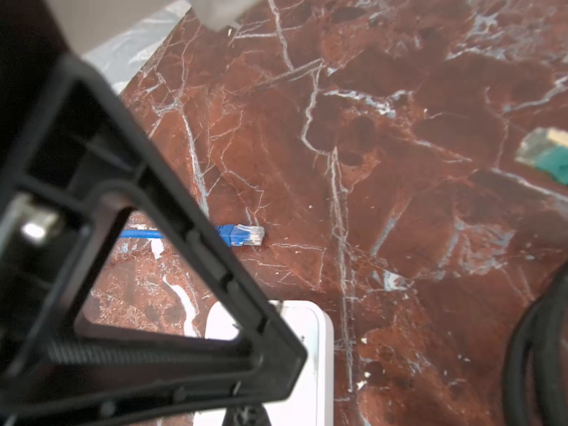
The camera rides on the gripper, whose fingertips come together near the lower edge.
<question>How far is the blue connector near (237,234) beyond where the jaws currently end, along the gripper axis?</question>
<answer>Approximately 4.6 inches.</answer>
